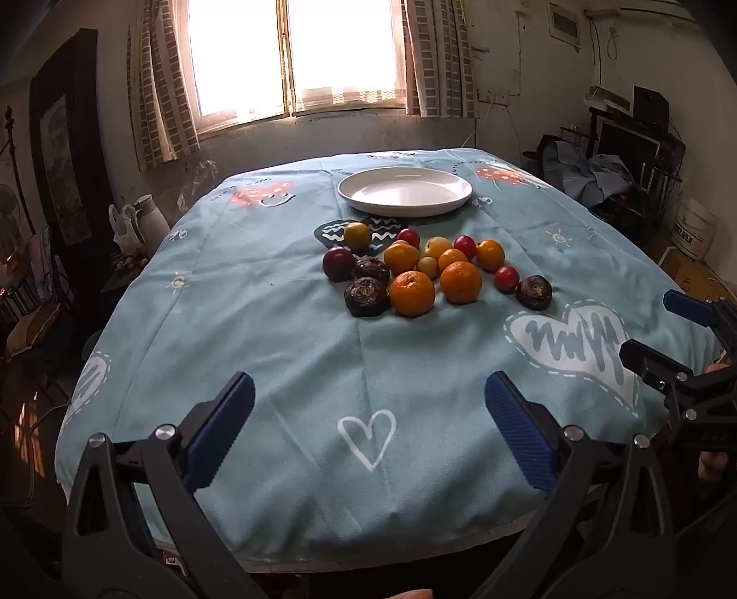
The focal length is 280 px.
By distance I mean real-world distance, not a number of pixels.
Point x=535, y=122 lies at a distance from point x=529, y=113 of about 63 mm.
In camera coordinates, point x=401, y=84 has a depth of 1067 mm.
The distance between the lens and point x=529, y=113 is 1147 mm.
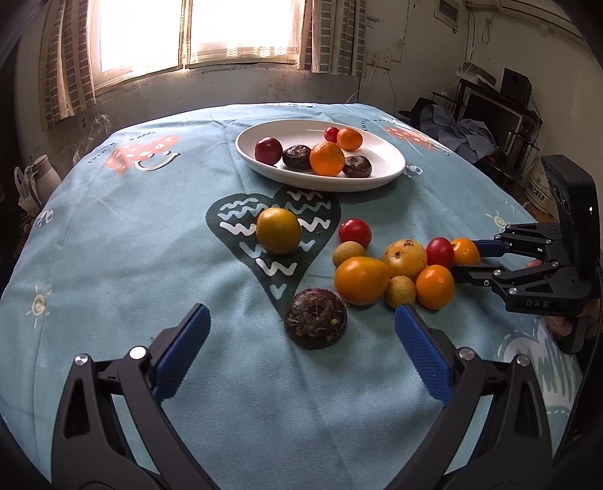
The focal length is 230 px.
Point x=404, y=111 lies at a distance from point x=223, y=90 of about 1049 mm.
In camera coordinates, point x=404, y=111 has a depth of 1176 mm.
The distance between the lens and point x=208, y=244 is 195 mm.
